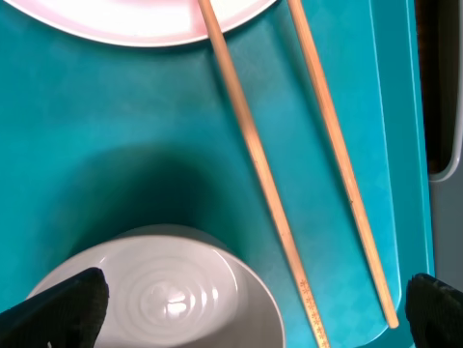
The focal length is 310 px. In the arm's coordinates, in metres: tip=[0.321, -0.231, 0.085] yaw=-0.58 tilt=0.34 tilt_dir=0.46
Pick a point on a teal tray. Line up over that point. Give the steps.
Teal tray: pixel (65, 126)
Spot straight below the gripper: (230, 208)
Gap right in the image ≈ -0.083 m
Gap up in the image ≈ 0.047 m
Image right, in the arm's axes = (cos(yaw), sin(yaw)) = (cos(-0.58), sin(-0.58)) = (0.836, -0.548)
Image up, in the arm's axes = (-sin(yaw), cos(yaw)) = (0.548, 0.836)
Move = gap right * image right + gap up * image up = -0.083 * (0.836, -0.548) + 0.047 * (0.548, 0.836) = (-0.044, 0.085) m
Target = tip + move = (0.321, -0.231) + (-0.044, 0.085) = (0.277, -0.146) m
Length of the move = sqrt((-0.044)^2 + 0.085^2) = 0.096 m
Already lined up (within 0.02 m)? 0.096 >= 0.02, so no
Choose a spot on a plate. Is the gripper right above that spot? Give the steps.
Plate: pixel (142, 19)
Spot straight below the gripper: (230, 208)
Gap right in the image ≈ -0.041 m
Gap up in the image ≈ 0.095 m
Image right, in the arm's axes = (cos(yaw), sin(yaw)) = (cos(-0.58), sin(-0.58)) = (0.836, -0.548)
Image up, in the arm's axes = (-sin(yaw), cos(yaw)) = (0.548, 0.836)
Move = gap right * image right + gap up * image up = -0.041 * (0.836, -0.548) + 0.095 * (0.548, 0.836) = (0.018, 0.102) m
Target = tip + move = (0.321, -0.231) + (0.018, 0.102) = (0.339, -0.129) m
Length of the move = sqrt(0.018^2 + 0.102^2) = 0.104 m
Lined up (within 0.02 m)? 0.104 >= 0.02, so no
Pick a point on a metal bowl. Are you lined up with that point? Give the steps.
Metal bowl: pixel (170, 289)
Spot straight below the gripper: (230, 208)
Gap right in the image ≈ -0.034 m
Gap up in the image ≈ -0.043 m
Image right, in the arm's axes = (cos(yaw), sin(yaw)) = (cos(-0.58), sin(-0.58)) = (0.836, -0.548)
Image up, in the arm's axes = (-sin(yaw), cos(yaw)) = (0.548, 0.836)
Move = gap right * image right + gap up * image up = -0.034 * (0.836, -0.548) + (-0.043) * (0.548, 0.836) = (-0.052, -0.017) m
Target = tip + move = (0.321, -0.231) + (-0.052, -0.017) = (0.269, -0.248) m
Length of the move = sqrt((-0.052)^2 + (-0.017)^2) = 0.055 m
Lined up (within 0.02 m)? 0.055 >= 0.02, so no
